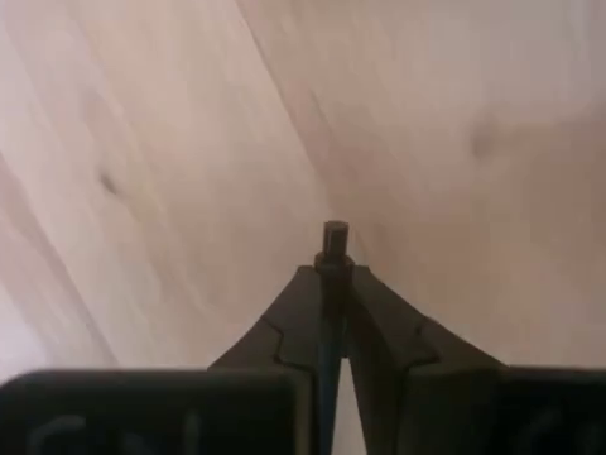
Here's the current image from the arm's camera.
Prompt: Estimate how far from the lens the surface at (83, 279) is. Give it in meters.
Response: The surface at (83, 279) sits about 0.139 m away.

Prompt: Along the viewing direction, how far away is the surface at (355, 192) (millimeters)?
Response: 131 mm.

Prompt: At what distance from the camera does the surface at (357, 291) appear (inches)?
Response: Approximately 3.6 in.

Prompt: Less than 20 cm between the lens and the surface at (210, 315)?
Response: yes

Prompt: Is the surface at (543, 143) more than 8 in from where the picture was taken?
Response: no

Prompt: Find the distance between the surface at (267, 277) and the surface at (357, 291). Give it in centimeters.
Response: Close to 5.1 cm.

